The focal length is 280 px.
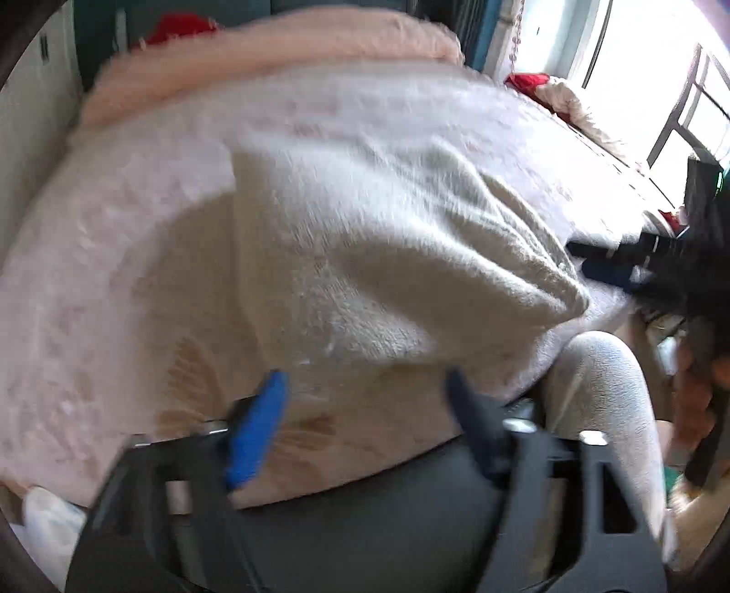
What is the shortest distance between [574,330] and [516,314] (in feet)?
0.505

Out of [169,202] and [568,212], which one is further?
[568,212]

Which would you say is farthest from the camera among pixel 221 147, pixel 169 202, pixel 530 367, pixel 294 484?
pixel 221 147

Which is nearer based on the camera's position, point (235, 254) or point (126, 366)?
point (126, 366)

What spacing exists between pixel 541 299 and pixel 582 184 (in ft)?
1.742

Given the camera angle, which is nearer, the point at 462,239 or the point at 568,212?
the point at 462,239

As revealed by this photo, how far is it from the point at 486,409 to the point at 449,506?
14.8 cm

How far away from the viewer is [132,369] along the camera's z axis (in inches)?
6.56

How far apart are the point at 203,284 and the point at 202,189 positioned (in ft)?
0.521

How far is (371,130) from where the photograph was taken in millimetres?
408

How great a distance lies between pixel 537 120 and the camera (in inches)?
26.09

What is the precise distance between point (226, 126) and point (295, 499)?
22.14 inches

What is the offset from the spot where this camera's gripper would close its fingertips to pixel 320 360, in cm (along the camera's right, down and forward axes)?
(-2.3, -0.1, 1.8)

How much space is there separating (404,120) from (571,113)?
1.658 meters

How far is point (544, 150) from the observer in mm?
505

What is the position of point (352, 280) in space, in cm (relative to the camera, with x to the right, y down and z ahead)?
(-0.6, -1.0, 16.0)

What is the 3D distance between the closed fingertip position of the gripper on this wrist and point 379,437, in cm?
8.1

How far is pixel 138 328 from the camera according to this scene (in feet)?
0.613

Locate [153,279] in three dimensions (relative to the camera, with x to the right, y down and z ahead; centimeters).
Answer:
(-20.3, -1.7, 21.6)

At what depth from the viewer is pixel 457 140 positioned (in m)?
0.430

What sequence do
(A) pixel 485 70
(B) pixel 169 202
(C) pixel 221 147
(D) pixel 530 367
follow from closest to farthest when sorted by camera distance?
(D) pixel 530 367, (B) pixel 169 202, (C) pixel 221 147, (A) pixel 485 70

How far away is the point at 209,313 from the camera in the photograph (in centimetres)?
20.5

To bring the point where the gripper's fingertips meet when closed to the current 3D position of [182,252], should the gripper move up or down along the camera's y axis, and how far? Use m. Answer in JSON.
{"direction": "up", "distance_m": 0.080}

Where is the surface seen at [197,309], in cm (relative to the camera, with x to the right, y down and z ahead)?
(-13.8, 1.1, 20.5)

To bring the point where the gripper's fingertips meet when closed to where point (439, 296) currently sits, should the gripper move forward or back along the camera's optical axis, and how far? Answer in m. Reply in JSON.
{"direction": "forward", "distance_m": 0.031}

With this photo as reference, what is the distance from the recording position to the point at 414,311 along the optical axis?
0.539 ft

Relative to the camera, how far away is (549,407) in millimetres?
218
